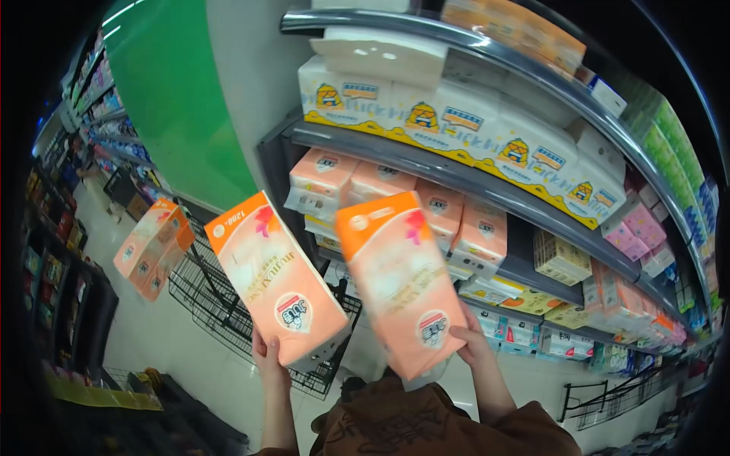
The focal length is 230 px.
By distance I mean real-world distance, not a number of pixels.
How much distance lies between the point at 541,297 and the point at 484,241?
56.1 centimetres

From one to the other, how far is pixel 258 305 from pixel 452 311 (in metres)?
0.349

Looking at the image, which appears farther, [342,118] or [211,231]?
[342,118]

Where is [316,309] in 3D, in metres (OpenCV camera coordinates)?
(-0.106, 0.114, 0.392)

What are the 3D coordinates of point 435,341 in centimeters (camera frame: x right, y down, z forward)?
(10.5, 17.2, 38.4)

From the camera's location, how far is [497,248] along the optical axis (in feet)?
2.065

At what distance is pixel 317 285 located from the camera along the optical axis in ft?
1.335

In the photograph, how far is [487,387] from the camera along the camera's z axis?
36.4 centimetres

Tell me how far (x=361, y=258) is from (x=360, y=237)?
0.119 ft

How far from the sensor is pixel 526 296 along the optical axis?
34.24 inches

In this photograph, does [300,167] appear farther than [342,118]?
Yes

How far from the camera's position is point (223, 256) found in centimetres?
37.0

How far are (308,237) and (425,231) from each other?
698mm

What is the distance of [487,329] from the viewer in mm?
1382

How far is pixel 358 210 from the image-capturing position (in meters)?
0.395

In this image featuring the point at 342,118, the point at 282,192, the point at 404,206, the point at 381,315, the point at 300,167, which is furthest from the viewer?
the point at 282,192

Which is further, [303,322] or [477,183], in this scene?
[477,183]

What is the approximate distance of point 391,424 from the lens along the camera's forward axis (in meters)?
0.314

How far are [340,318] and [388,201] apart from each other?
226 millimetres

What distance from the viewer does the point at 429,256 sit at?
406 millimetres

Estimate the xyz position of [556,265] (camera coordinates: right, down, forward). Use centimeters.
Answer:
(64.1, 7.5, 65.0)

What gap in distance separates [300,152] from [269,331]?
466mm

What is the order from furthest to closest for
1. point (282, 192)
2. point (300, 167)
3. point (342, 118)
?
point (282, 192)
point (300, 167)
point (342, 118)
